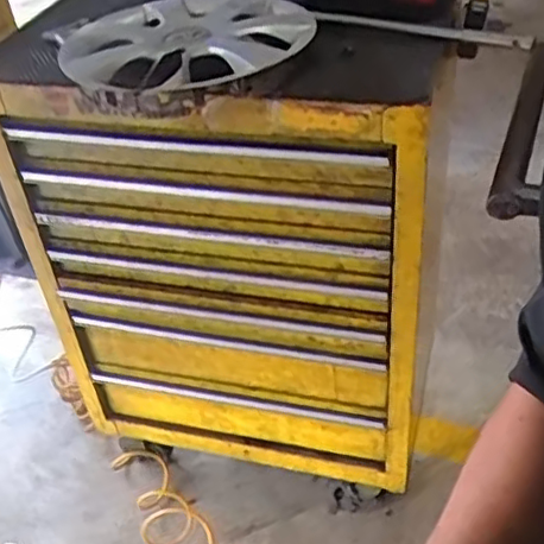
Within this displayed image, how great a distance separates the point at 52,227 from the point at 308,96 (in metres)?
0.490

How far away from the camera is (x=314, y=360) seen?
4.128ft

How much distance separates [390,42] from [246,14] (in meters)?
0.206

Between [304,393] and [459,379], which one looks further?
[459,379]

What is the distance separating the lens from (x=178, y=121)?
3.093ft

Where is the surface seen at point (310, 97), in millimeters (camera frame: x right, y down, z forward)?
(50, -227, 951)

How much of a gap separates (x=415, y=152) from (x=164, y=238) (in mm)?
444

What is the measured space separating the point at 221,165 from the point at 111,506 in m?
0.946

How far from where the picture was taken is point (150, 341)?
1347 mm

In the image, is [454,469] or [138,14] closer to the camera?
[138,14]

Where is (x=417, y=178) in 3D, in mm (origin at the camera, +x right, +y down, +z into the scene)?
(190, -122, 947)

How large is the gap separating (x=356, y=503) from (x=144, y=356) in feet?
1.791

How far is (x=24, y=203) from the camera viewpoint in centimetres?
114.7

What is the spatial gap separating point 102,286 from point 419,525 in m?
0.836

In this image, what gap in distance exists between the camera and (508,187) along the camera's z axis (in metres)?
0.931

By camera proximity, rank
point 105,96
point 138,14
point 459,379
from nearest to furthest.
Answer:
point 105,96 < point 138,14 < point 459,379

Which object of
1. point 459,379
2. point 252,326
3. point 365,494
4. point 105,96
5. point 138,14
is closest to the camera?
point 105,96

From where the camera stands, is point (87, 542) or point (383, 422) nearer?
point (383, 422)

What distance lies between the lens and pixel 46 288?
1282mm

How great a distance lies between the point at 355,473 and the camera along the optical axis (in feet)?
4.615

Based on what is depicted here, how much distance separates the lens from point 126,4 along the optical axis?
113.8cm

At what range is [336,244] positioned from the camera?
3.529 ft

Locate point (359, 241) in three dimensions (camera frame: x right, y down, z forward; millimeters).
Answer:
(128, -44, 1064)
